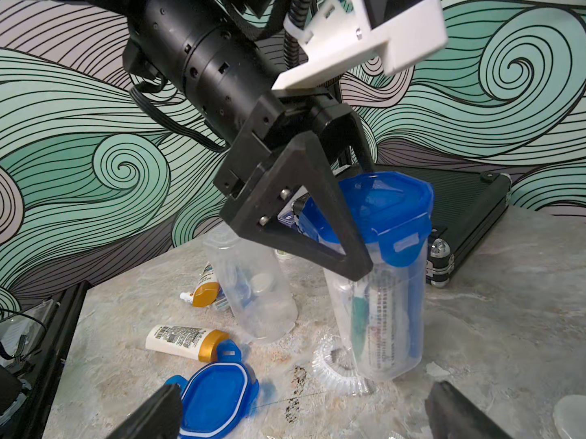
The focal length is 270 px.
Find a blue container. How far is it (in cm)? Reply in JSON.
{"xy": [377, 303], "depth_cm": 19.0}
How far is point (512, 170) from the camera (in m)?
0.449
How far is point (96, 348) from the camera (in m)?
0.429
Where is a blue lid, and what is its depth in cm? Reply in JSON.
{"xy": [223, 388], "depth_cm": 30.8}
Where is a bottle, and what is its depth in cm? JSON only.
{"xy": [193, 342], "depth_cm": 35.2}
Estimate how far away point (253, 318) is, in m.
0.341
